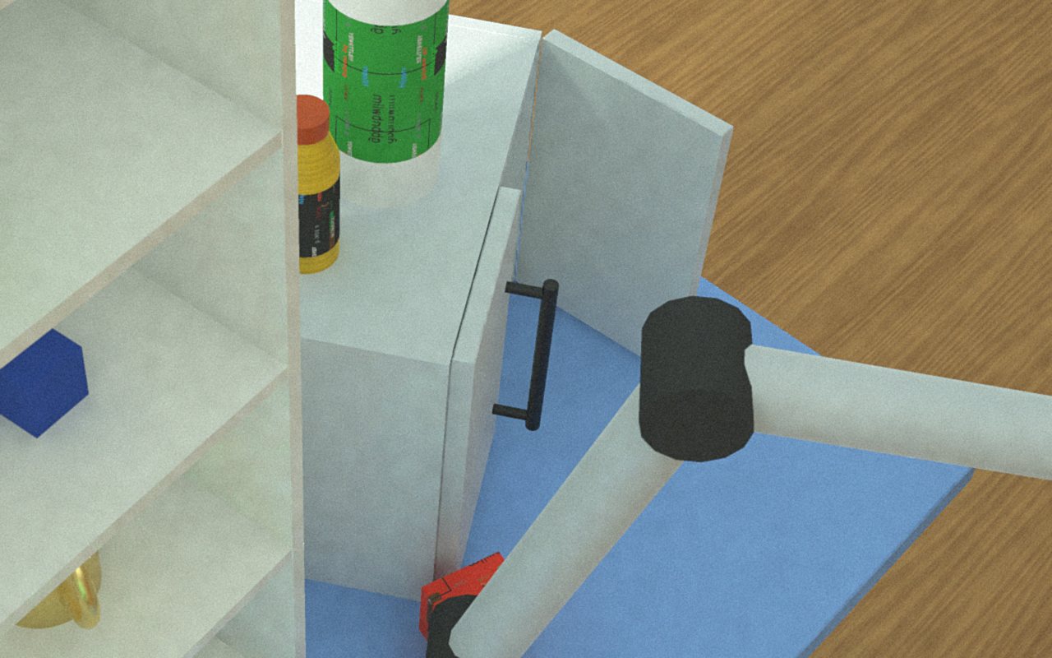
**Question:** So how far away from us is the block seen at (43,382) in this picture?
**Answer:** Estimated at 3.0ft.

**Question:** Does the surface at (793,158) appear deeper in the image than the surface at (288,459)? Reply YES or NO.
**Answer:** YES.

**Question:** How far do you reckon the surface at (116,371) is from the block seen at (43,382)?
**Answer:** Approximately 0.2ft.

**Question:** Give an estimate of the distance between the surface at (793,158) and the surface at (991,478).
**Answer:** About 2.2ft.

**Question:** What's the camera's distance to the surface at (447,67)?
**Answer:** That's 4.2ft.

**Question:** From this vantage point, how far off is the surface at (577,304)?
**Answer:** Approximately 4.8ft.

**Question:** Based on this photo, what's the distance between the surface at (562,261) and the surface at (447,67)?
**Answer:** Somewhere around 0.7ft.

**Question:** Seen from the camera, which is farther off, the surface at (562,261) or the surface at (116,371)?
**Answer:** It's the surface at (562,261).

